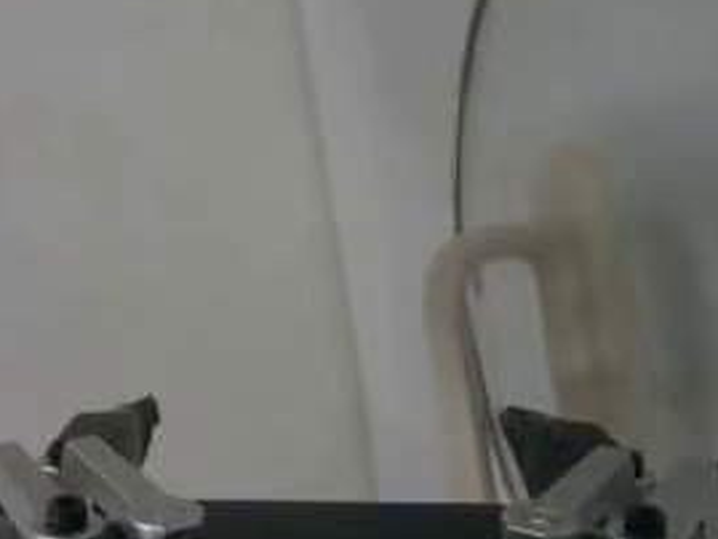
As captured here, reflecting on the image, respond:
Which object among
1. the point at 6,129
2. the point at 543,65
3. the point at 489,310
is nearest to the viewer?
the point at 543,65

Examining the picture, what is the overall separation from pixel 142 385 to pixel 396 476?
0.17 meters

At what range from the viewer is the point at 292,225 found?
0.57m

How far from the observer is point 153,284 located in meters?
0.56

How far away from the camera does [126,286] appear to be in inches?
21.92

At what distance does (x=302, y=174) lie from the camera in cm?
56.7

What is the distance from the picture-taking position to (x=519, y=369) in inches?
14.17

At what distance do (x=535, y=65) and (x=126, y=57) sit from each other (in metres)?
0.32

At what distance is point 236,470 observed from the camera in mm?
578

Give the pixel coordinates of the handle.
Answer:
(588, 286)

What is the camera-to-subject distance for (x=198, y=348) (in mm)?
567

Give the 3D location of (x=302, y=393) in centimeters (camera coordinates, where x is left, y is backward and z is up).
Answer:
(3.8, -58.1, -8.0)

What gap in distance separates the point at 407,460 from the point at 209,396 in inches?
5.26

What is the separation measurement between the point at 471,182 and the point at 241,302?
0.23 metres

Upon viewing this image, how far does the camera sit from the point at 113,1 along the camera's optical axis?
1.787 ft

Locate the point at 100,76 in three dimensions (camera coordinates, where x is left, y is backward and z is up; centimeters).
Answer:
(16.6, -54.6, 12.3)

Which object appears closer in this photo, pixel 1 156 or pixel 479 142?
pixel 479 142
